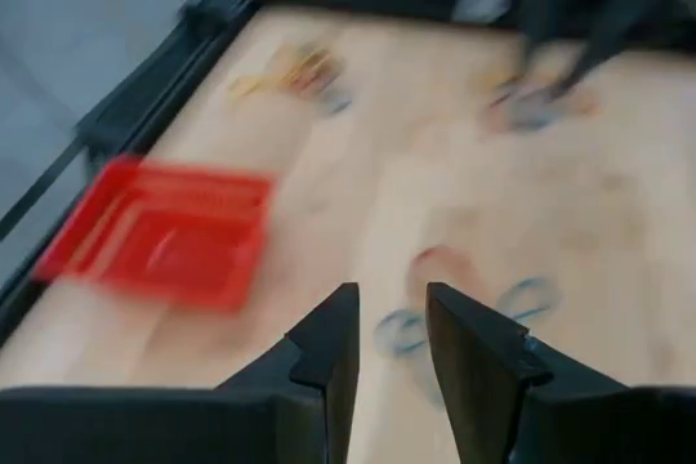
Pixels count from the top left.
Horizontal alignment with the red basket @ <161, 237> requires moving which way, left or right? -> Left.
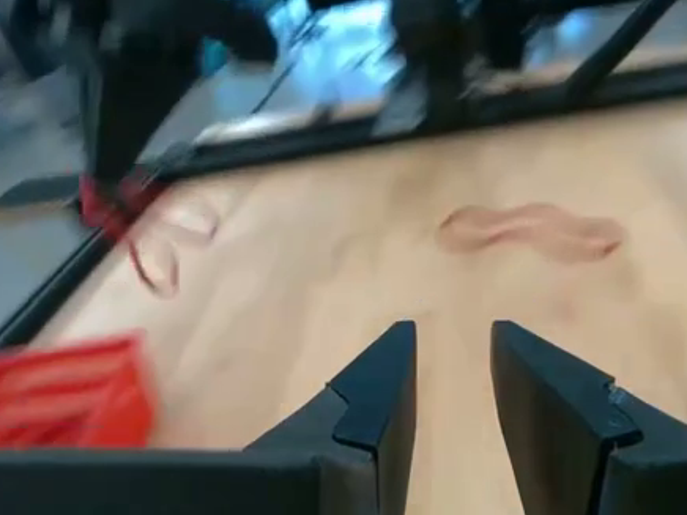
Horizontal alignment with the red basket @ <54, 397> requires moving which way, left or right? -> Left.
